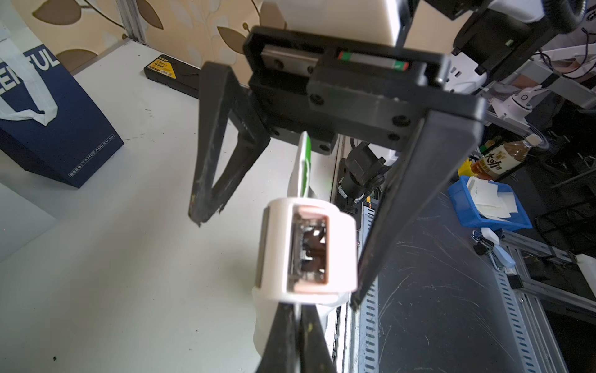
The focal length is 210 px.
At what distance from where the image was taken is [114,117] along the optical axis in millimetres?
482

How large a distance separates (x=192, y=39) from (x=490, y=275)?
105.5 cm

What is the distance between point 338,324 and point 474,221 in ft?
1.492

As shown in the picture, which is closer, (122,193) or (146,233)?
(146,233)

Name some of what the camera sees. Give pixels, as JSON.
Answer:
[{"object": "pink-and-white stapler", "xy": [306, 252]}]

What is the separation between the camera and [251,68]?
0.432ft

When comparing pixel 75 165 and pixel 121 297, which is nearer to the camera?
pixel 121 297

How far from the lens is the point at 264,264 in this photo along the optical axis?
3.23 inches

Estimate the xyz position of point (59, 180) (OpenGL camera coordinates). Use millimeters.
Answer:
(-434, 9, -379)

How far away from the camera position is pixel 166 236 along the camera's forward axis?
38.4 centimetres

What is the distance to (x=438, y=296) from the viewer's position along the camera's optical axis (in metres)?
0.454

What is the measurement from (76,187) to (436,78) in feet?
1.831

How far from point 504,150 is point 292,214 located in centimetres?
80.8

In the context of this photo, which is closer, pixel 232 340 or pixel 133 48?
pixel 232 340

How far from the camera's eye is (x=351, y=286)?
8.3 centimetres

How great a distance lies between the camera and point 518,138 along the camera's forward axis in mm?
1018

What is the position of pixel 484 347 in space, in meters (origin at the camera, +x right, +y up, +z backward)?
(0.382, -0.309, -0.423)

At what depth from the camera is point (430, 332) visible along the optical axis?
1.350 ft
